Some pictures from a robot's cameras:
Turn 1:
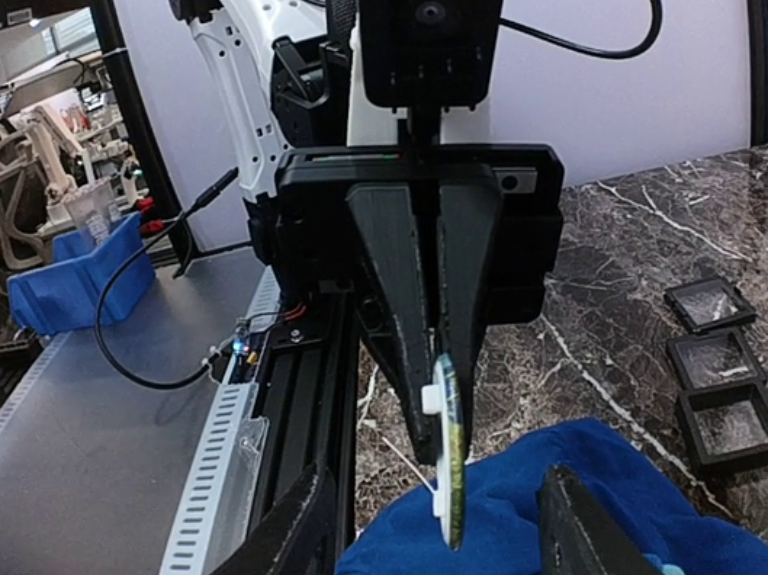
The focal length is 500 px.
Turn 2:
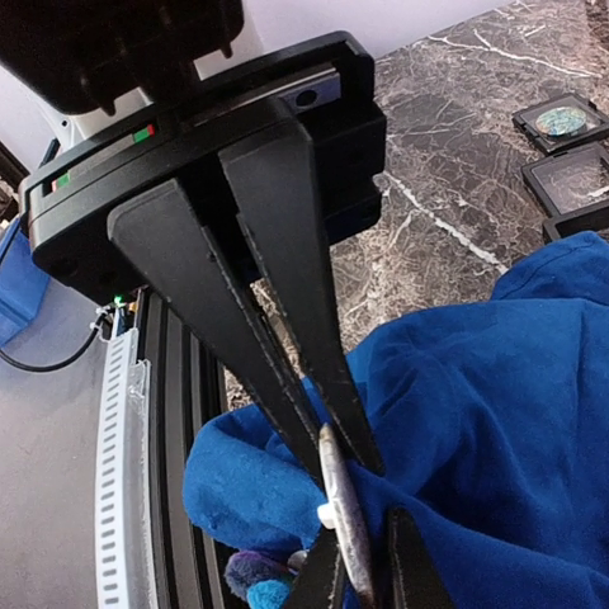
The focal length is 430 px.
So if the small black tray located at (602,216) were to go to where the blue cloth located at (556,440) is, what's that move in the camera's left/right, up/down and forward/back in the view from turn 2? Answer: 7 cm left / 11 cm down / 8 cm back
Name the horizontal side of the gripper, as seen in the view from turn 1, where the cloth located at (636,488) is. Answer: right
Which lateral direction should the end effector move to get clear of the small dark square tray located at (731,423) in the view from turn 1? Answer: left
